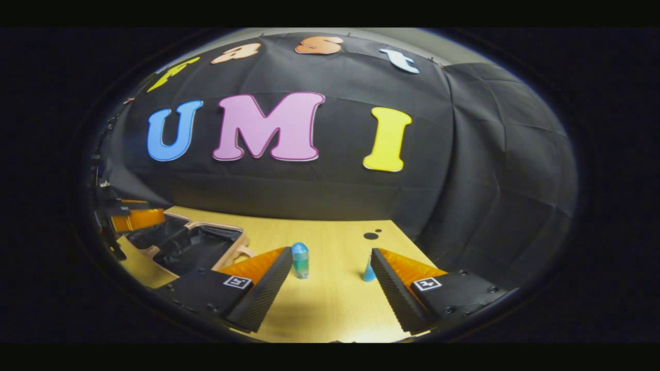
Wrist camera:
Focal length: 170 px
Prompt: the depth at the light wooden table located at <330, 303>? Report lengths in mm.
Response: About 272 mm

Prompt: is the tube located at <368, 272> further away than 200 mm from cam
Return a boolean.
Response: True

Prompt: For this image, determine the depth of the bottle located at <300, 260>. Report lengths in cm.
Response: About 31.0 cm

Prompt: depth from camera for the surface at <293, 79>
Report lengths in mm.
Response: About 452 mm

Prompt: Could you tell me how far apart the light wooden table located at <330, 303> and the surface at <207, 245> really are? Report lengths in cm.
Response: About 41.1 cm

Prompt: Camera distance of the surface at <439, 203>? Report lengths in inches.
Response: About 27.9 in

